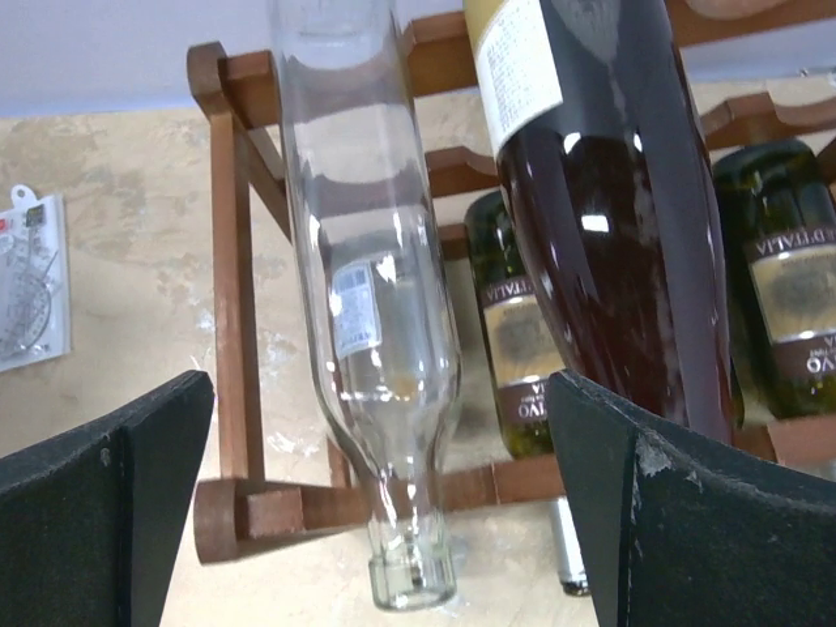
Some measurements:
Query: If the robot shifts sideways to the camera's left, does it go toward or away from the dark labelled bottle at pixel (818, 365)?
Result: Away from
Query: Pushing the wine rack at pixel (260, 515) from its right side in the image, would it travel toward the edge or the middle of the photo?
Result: The edge
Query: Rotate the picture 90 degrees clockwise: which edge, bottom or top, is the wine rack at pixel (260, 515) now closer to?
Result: Top
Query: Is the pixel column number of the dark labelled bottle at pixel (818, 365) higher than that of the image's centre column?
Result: Yes
